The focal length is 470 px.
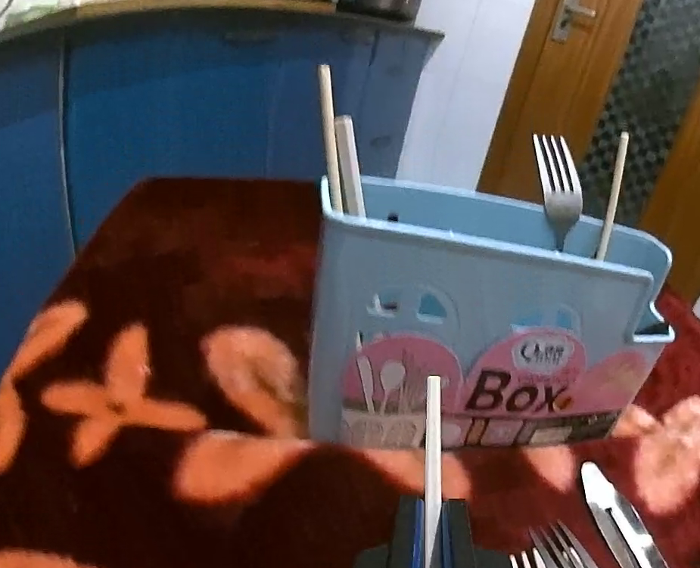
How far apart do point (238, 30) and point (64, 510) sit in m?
0.778

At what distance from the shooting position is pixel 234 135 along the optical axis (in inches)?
33.58

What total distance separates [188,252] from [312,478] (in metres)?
0.219

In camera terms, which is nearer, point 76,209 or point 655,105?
point 76,209

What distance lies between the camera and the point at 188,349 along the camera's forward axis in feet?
0.858

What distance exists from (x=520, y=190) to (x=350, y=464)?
1479 mm

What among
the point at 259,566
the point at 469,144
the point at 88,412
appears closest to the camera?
the point at 259,566

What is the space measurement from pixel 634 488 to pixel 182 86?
77.6 centimetres

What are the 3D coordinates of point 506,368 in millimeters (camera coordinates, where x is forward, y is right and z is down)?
(196, 69, 37)

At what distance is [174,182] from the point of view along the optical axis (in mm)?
467

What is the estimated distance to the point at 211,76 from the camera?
723 mm

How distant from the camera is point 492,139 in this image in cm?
147.7

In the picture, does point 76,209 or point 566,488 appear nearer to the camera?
point 566,488

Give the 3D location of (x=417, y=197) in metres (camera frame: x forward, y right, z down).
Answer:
(0.225, 0.031, -0.043)

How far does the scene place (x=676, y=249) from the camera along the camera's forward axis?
1.286m

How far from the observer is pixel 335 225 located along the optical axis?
0.559 feet

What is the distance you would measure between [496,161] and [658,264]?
1368 mm

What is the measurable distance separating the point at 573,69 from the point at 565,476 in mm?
1431

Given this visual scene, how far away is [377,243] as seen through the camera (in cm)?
17.0

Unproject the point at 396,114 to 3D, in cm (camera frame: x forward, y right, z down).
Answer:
(147.8, 13.2, -56.6)

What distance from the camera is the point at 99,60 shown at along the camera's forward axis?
517 millimetres

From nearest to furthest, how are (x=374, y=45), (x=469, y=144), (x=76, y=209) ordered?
(x=76, y=209)
(x=374, y=45)
(x=469, y=144)

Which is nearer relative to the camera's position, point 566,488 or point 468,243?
point 468,243
